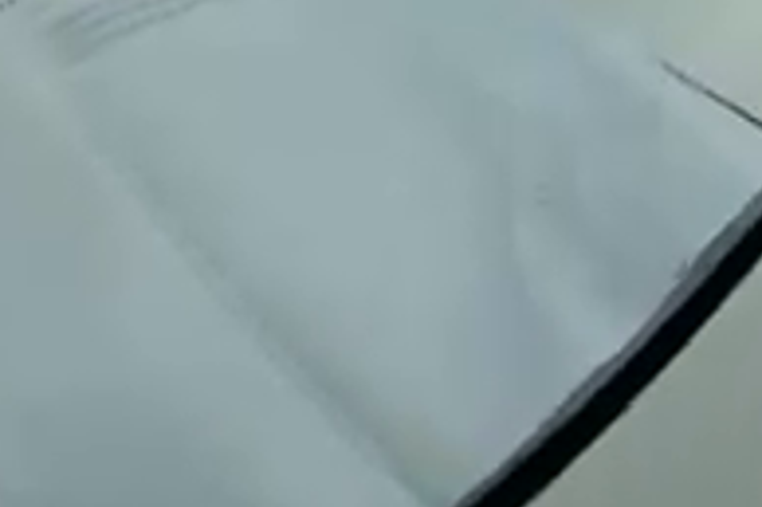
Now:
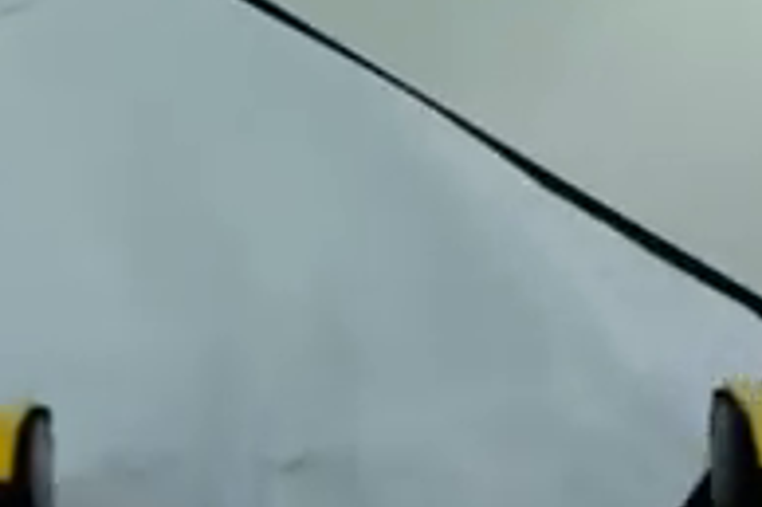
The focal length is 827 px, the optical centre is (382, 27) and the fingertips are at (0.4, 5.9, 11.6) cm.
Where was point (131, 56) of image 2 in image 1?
[407, 0]
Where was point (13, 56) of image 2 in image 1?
[317, 9]
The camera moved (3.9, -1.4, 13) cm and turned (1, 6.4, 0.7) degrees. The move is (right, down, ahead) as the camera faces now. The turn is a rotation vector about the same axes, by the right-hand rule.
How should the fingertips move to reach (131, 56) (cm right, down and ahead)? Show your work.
Same point in image 1: (407, 0)
Lens distortion: small
Corrected for the turn = (407, 0) rotated by (-1, -6.4, -0.7) degrees = (314, 15)
Shift in x = 314 - 131 = 183 px
Pixels from centre = 314 - 382 = -68 px
Depth = (focal length * move right - pixels from centre * move ahead) / shift = (827 * 3.9 - (-68) * 13) / 183 = (3225.3 - (-884)) / 183 = 4109.3 / 183 = 22.5 cm
Right of the camera ≈ -7.0 cm
Down from the camera ≈ 0.8 cm
Offset = (right, down, depth) - fingertips = (-7.0, 0.8, 22.5) - (0.4, 5.9, 11.6) = (-7.4, -5.1, 10.9) cm
Would closing now pinch that exact spot? no
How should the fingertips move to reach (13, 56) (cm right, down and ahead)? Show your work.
Same point in image 1: (317, 9)
Lens distortion: too large to triangulate
Estimated depth ≈ 21.8 cm
Right of the camera ≈ -10.4 cm
Down from the camera ≈ 0.8 cm
Offset = (right, down, depth) - fingertips = (-10.4, 0.8, 21.8) - (0.4, 5.9, 11.6) = (-10.8, -5.1, 10.2) cm
Would closing now pinch that exact spot? no
